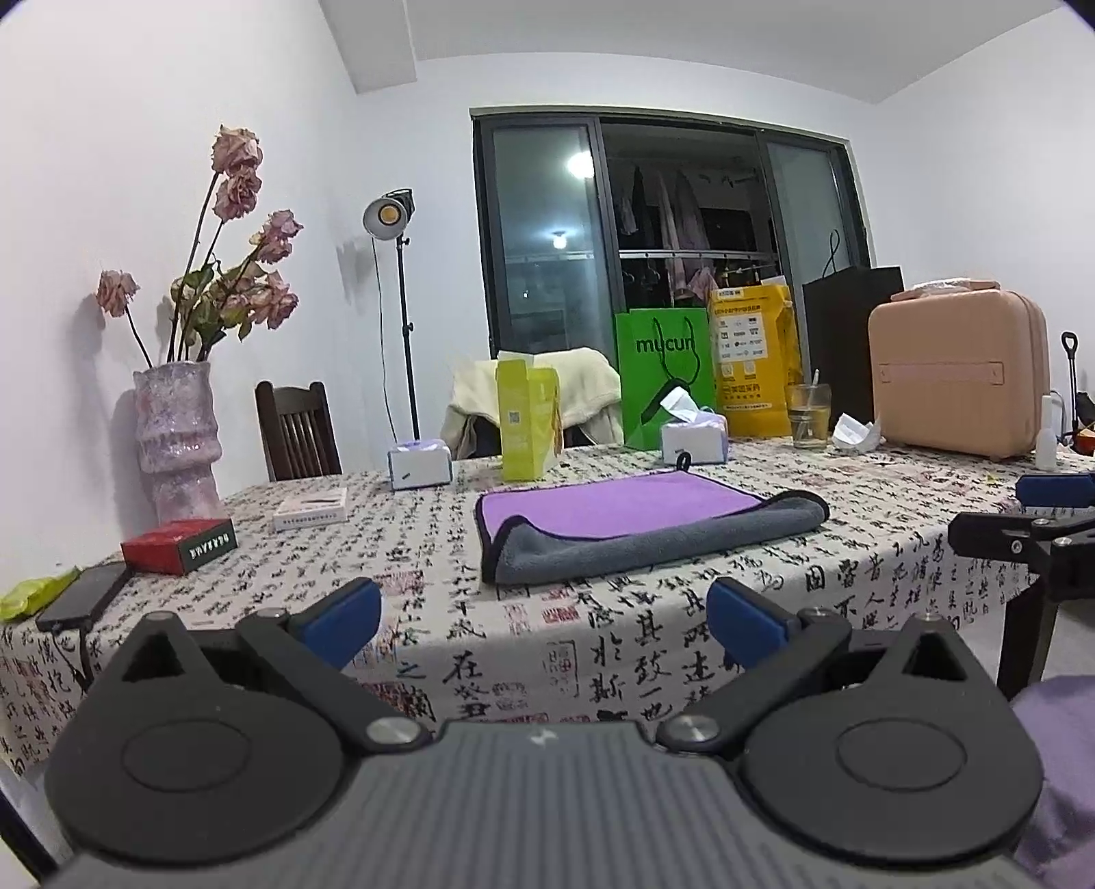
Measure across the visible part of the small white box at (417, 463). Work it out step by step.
Actual size ≈ 10.2 cm
Edge pixels: (389, 468), (451, 459)
Size in the image = √((451 - 389)² + (468 - 459)²) = 63 px
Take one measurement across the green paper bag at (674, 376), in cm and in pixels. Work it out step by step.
Actual size ≈ 18.7 cm
Edge pixels: (621, 381), (713, 374)
Size in the image = √((713 - 621)² + (381 - 374)²) = 92 px
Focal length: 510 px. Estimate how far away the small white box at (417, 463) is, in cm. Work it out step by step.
Depth = focal length · actual size / size in the image = 510 · 10.2 / 63 = 82.6 cm
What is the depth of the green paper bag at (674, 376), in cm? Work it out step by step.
Depth = focal length · actual size / size in the image = 510 · 18.7 / 92 = 103.7 cm
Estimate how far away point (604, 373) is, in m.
1.83
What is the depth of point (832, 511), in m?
0.45
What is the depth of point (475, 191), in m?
2.26
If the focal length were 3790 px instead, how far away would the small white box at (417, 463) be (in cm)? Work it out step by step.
Depth = focal length · actual size / size in the image = 3790 · 10.2 / 63 = 613.6 cm
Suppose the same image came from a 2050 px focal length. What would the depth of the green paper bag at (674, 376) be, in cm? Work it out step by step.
Depth = focal length · actual size / size in the image = 2050 · 18.7 / 92 = 416.7 cm
